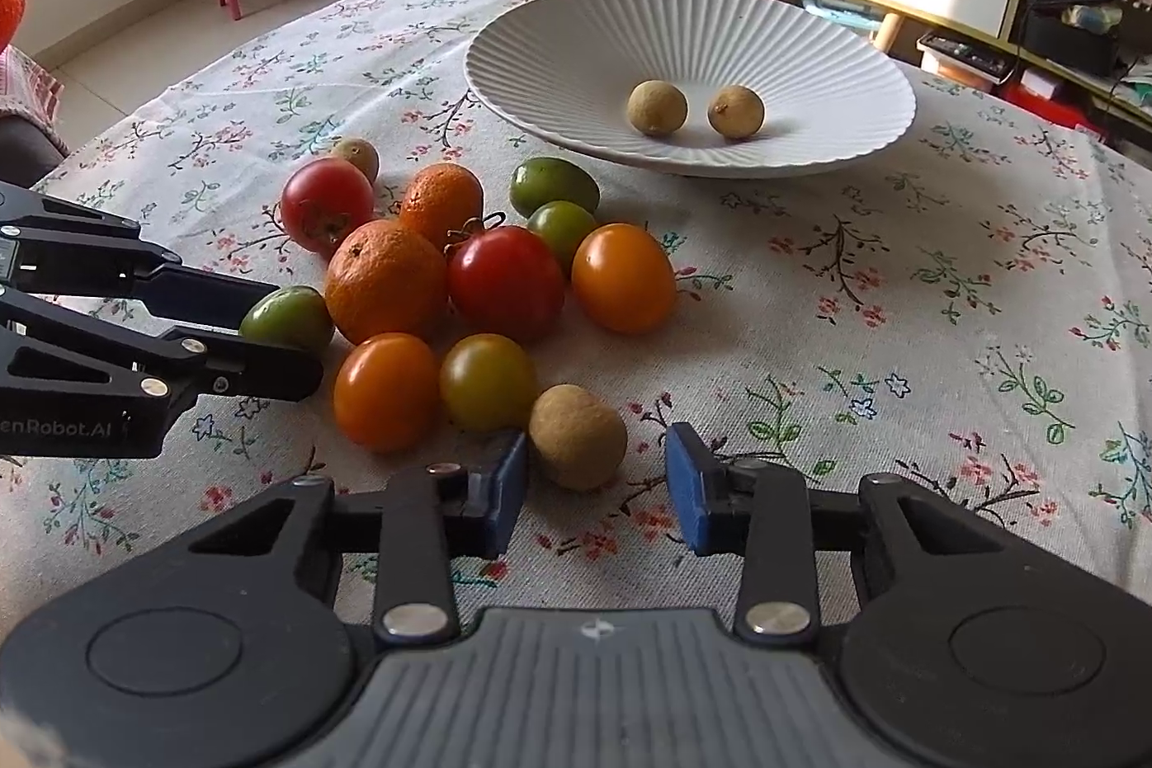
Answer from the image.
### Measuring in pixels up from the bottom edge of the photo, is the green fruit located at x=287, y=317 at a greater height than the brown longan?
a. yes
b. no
a. yes

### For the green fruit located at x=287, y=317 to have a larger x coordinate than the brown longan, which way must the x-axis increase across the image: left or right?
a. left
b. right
a. left

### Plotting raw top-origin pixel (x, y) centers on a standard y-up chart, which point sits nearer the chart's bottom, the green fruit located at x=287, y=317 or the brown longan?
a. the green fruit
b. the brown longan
a. the green fruit

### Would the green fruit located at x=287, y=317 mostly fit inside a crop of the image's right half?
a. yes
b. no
b. no

